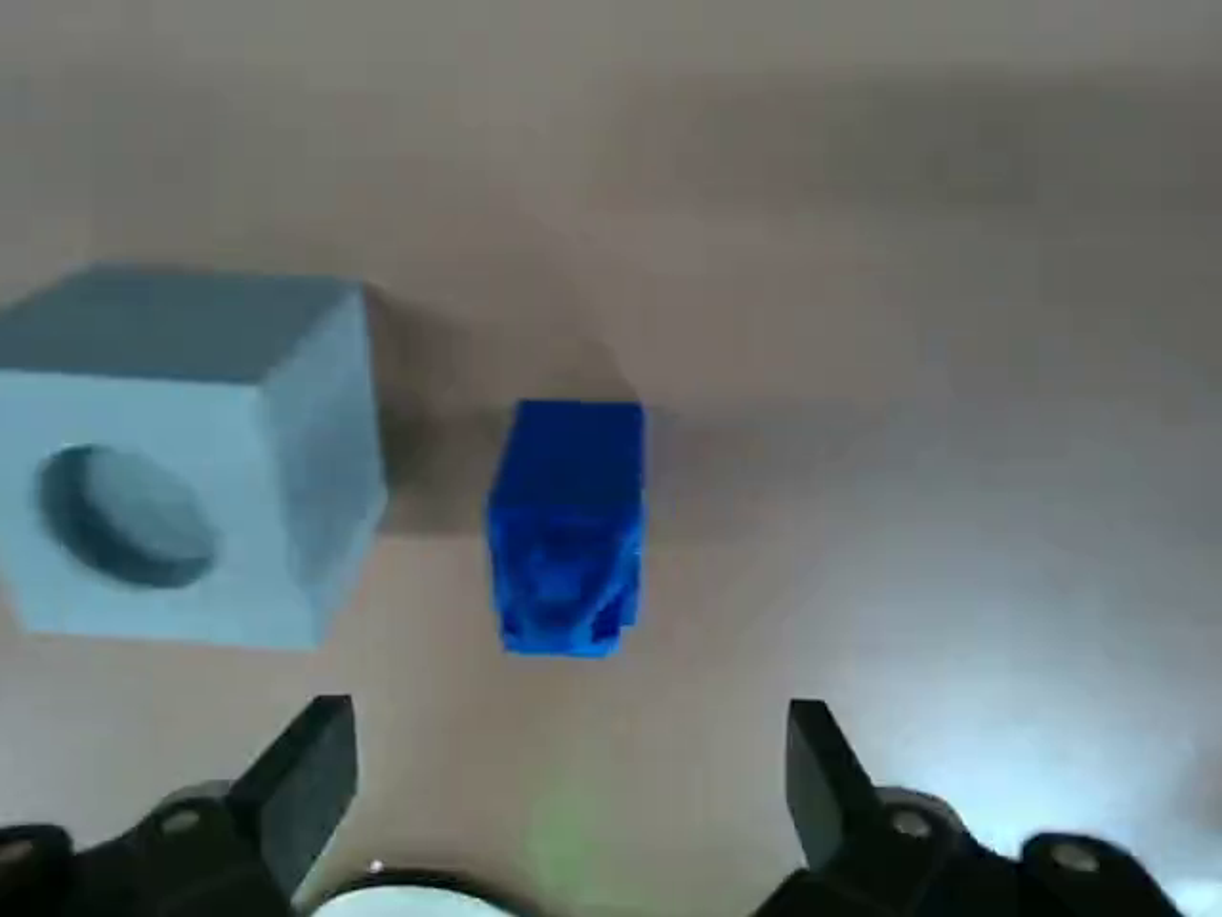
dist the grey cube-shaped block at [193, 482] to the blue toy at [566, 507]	10 centimeters
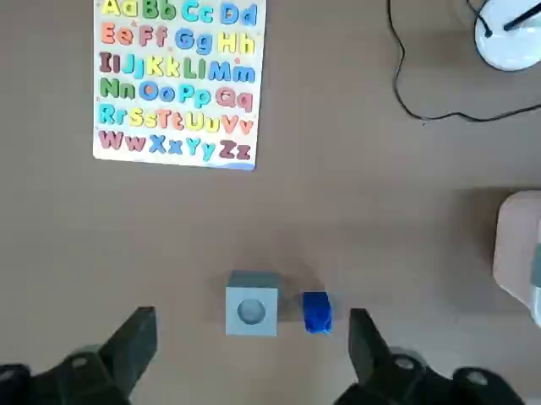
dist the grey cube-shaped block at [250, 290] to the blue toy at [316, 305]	13 centimeters
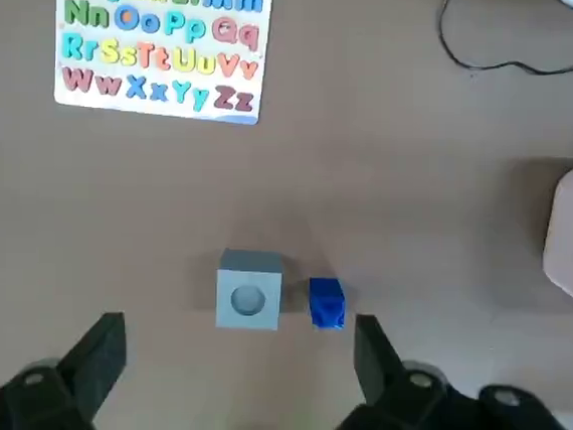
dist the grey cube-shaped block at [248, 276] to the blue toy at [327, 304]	12 centimeters
